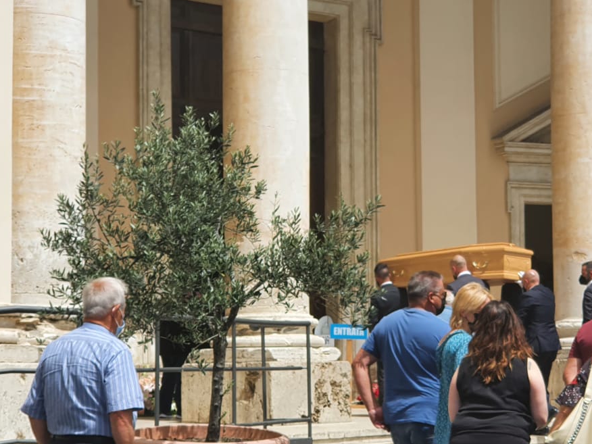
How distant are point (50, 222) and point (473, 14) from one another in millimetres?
10344

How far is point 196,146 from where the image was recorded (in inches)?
273

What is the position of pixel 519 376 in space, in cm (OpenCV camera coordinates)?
(97, 67, 577)

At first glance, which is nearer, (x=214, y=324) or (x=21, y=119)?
(x=214, y=324)

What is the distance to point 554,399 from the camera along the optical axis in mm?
14357

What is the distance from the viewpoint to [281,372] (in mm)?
11159

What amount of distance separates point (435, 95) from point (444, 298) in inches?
448

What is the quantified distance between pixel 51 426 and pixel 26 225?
4.90 m

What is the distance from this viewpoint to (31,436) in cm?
931

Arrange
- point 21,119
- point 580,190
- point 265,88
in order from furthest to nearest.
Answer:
point 580,190
point 265,88
point 21,119

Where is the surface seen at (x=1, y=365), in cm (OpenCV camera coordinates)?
(-199, 97, 916)

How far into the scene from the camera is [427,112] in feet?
60.3

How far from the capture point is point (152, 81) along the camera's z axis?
1616 centimetres

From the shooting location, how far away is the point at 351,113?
706 inches

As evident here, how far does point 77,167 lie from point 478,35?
994 cm

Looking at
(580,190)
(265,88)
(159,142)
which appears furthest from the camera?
(580,190)

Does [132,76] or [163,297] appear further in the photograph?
[132,76]

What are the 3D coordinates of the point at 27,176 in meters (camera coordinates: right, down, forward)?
(-1.98, -0.34, 10.00)

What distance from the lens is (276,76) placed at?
11940 mm

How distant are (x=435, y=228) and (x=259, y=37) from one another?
6843 mm

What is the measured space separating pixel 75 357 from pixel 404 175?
13.3m

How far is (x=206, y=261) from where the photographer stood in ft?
22.3

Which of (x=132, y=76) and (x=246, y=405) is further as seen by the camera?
(x=132, y=76)
